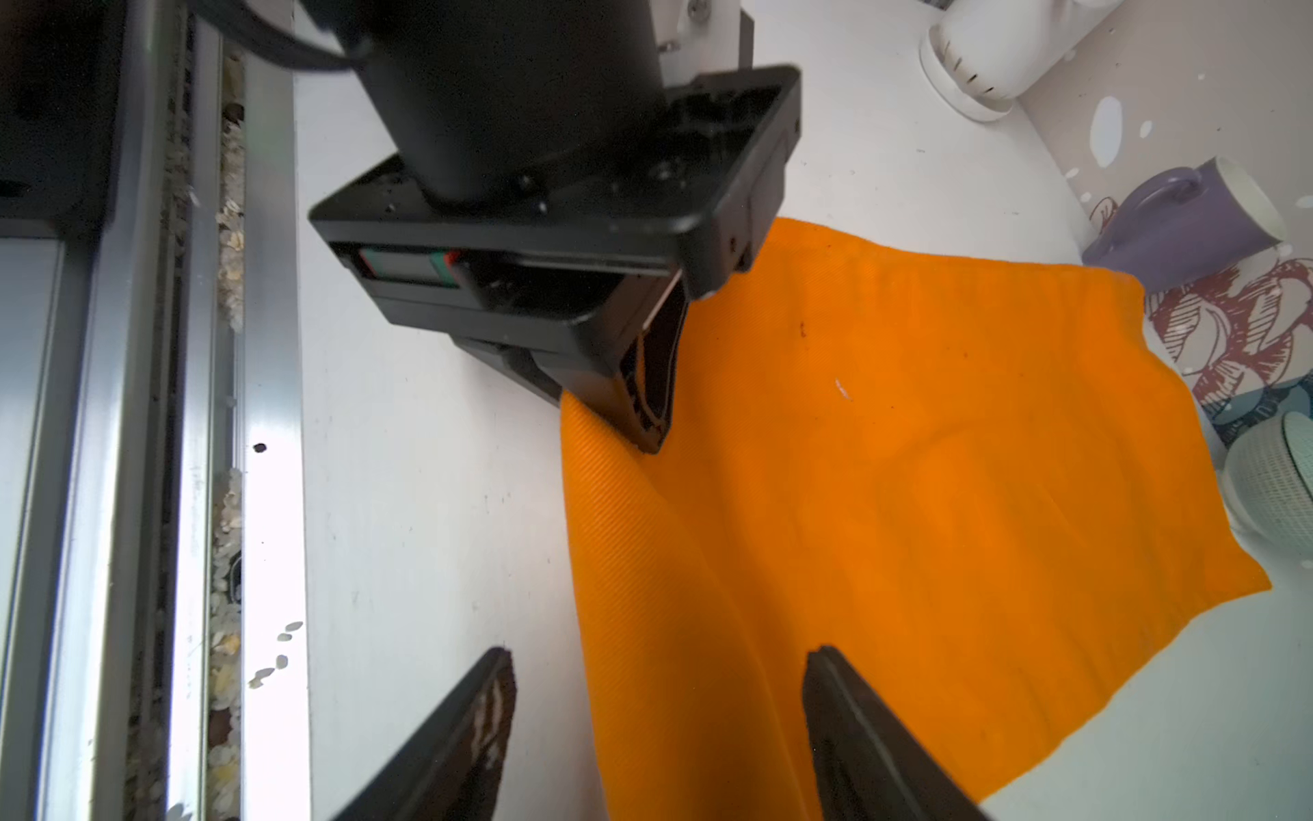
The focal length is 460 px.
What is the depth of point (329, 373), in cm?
16.8
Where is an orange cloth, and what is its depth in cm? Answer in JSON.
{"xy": [927, 488], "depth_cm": 24.5}
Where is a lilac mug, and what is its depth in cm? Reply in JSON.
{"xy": [1201, 217], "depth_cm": 35.6}
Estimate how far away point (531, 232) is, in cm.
8.3
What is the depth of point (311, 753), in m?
0.133
